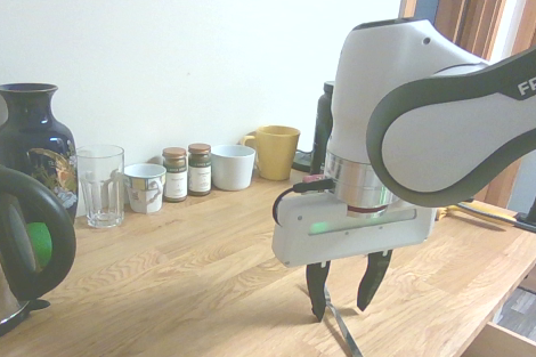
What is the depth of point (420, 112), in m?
0.315
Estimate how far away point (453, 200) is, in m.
0.336
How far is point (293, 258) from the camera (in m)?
0.499
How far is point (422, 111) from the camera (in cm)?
31.5
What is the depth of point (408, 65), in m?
0.401
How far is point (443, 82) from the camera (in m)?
0.311
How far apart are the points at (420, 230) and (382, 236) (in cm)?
5.2
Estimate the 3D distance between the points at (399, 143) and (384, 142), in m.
0.013
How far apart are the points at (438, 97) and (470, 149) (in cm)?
4.3
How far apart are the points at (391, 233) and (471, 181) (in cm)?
21.3
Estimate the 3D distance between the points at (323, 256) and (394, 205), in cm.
9.8
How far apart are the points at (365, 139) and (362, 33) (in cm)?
9.8
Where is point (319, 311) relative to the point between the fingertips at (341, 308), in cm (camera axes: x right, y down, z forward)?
-3.3, 0.0, -2.5
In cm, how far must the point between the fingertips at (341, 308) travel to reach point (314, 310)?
4.1
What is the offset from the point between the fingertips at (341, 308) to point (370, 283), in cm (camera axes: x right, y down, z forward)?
3.4, -3.5, -1.4
